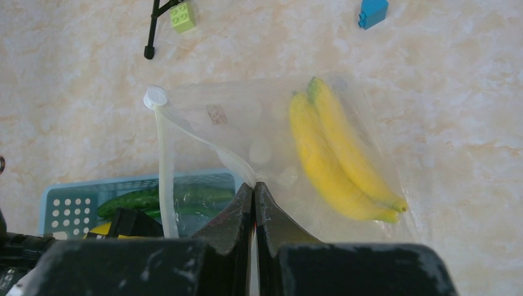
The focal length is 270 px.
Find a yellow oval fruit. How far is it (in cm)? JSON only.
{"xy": [343, 197], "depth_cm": 31.9}
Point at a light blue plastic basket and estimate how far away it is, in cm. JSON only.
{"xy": [71, 201], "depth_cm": 39.1}
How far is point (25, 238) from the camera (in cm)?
23.3
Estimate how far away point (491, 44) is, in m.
0.319
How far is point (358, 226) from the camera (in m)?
0.327
